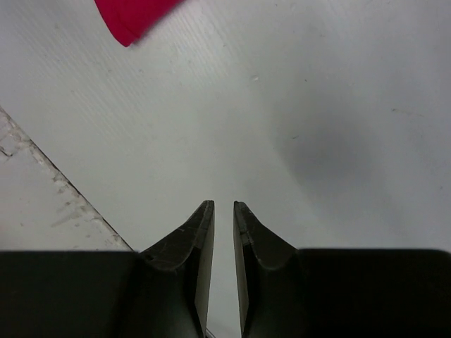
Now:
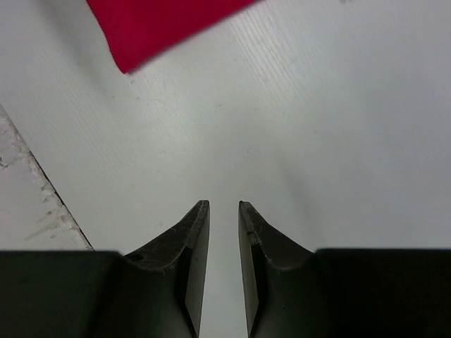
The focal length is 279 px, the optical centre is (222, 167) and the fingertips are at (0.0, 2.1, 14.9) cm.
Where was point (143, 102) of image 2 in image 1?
[145, 79]
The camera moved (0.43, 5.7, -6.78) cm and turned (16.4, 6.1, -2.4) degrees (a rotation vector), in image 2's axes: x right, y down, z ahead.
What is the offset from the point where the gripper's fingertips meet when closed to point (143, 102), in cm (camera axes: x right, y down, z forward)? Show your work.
In image 1: (145, 79)
Lens distortion: small
With the camera's turn undone = (145, 79) rotated by (-16.4, -6.1, 2.4) degrees = (119, 156)
Shift in y = 156 - 102 = 54 px
Pixels from centre = 156 - 167 = -11 px
Depth = (focal length × move down - pixels from centre × move ahead) / shift = (279 × 5.7 - (-11) × (-6.78)) / 54 = (1590.3 - 74.58) / 54 = 1515.72 / 54 = 28.1 cm
Right of the camera ≈ -8.1 cm
Down from the camera ≈ -6.6 cm
Offset = (right, down, depth) - fingertips = (-8.1, -6.6, 28.1) - (0.0, 2.1, 14.9) = (-8.1, -8.7, 13.2) cm
Between the fingers? no
